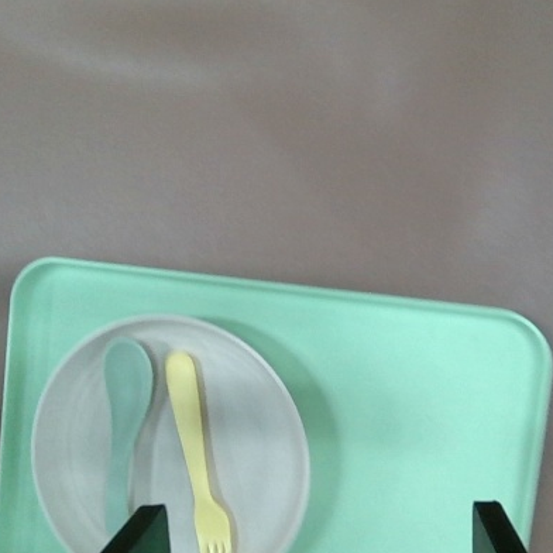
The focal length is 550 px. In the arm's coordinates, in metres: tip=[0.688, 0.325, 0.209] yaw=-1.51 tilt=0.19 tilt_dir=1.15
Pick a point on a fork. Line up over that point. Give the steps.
Fork: at (182, 378)
Where the gripper would land: (388, 396)
Offset right in the image ≈ -0.142 m
Offset up in the image ≈ 0.012 m
Image right, in the arm's axes = (cos(yaw), sin(yaw)) = (cos(-1.51), sin(-1.51)) = (0.061, -0.998)
Image up, in the arm's axes = (-sin(yaw), cos(yaw)) = (0.998, 0.061)
Move = offset right · image right + offset up · image up = -0.142 · (0.061, -0.998) + 0.012 · (0.998, 0.061) = (0.003, 0.142) m
Goal = tip + move = (0.688, 0.325) + (0.003, 0.142) = (0.691, 0.467) m
Distance to move = √(0.003² + 0.142²) = 0.142 m
Lined up before the move (within 0.02 m)? 0.142 ≥ 0.02, so no
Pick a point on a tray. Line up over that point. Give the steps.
Tray: at (421, 395)
Where the gripper would land: (388, 396)
Offset right in the image ≈ 0.021 m
Offset up in the image ≈ 0.001 m
Image right, in the arm's axes = (cos(yaw), sin(yaw)) = (cos(-1.51), sin(-1.51)) = (0.061, -0.998)
Image up, in the arm's axes = (-sin(yaw), cos(yaw)) = (0.998, 0.061)
Move = offset right · image right + offset up · image up = 0.021 · (0.061, -0.998) + 0.001 · (0.998, 0.061) = (0.002, -0.021) m
Goal = tip + move = (0.688, 0.325) + (0.002, -0.021) = (0.690, 0.304) m
Distance to move = √(0.002² + (-0.021)²) = 0.021 m
Lined up before the move (within 0.02 m)? 0.021 ≥ 0.02, so no
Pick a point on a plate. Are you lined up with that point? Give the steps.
Plate: at (258, 442)
Where the gripper would land: (388, 396)
Offset right in the image ≈ -0.090 m
Offset up in the image ≈ -0.034 m
Image right, in the arm's axes = (cos(yaw), sin(yaw)) = (cos(-1.51), sin(-1.51)) = (0.061, -0.998)
Image up, in the arm's axes = (-sin(yaw), cos(yaw)) = (0.998, 0.061)
Move = offset right · image right + offset up · image up = -0.090 · (0.061, -0.998) + (-0.034) · (0.998, 0.061) = (-0.039, 0.088) m
Goal = tip + move = (0.688, 0.325) + (-0.039, 0.088) = (0.649, 0.413) m
Distance to move = √((-0.039)² + 0.088²) = 0.096 m
Lined up (within 0.02 m)? 0.096 ≥ 0.02, so no
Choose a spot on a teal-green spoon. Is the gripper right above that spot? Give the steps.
Teal-green spoon: at (126, 360)
Where the gripper would land: (388, 396)
Offset right in the image ≈ -0.183 m
Offset up in the image ≈ 0.024 m
Image right, in the arm's axes = (cos(yaw), sin(yaw)) = (cos(-1.51), sin(-1.51)) = (0.061, -0.998)
Image up, in the arm's axes = (-sin(yaw), cos(yaw)) = (0.998, 0.061)
Move = offset right · image right + offset up · image up = -0.183 · (0.061, -0.998) + 0.024 · (0.998, 0.061) = (0.013, 0.184) m
Goal = tip + move = (0.688, 0.325) + (0.013, 0.184) = (0.701, 0.509) m
Distance to move = √(0.013² + 0.184²) = 0.184 m
Lined up (within 0.02 m)? 0.184 ≥ 0.02, so no
